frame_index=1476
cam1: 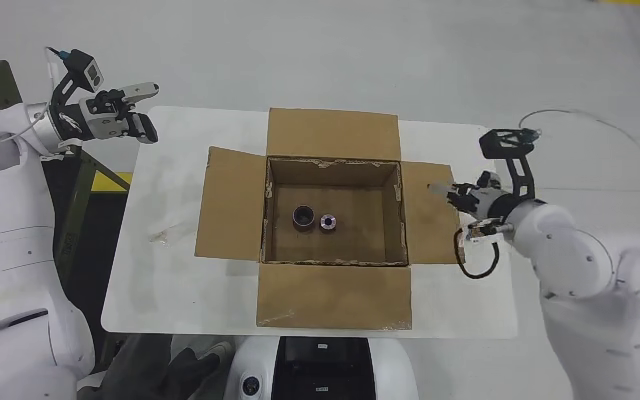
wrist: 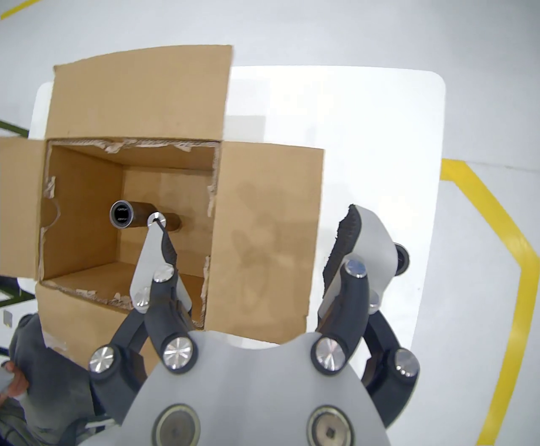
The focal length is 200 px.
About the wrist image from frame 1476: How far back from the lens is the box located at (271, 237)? 228 mm
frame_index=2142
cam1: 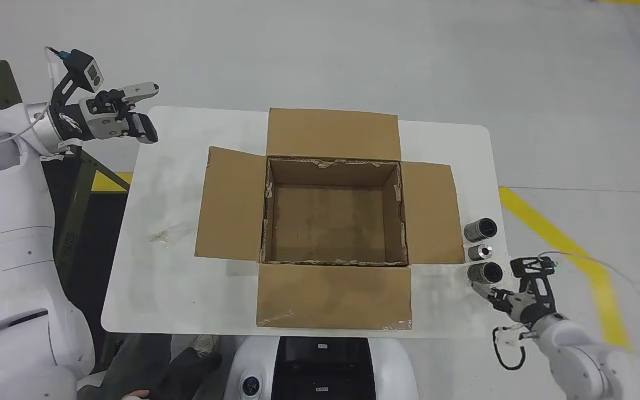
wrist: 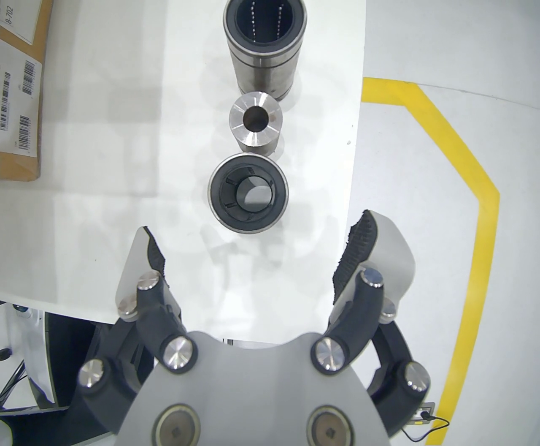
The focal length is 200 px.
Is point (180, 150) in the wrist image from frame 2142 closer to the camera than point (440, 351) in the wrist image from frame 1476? Yep
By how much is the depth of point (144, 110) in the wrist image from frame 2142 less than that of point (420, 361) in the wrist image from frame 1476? 647 mm
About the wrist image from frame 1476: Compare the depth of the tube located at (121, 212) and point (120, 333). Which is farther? The tube located at (121, 212)
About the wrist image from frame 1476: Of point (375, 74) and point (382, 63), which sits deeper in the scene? Point (382, 63)
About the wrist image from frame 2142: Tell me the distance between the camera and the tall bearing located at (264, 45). 117 mm
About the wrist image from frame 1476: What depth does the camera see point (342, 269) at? 81 mm
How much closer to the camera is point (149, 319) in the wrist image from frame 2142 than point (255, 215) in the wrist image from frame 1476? 160 mm
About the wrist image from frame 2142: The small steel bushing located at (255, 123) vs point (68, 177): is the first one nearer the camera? Yep
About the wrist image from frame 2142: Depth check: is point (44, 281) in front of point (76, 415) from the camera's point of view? Yep
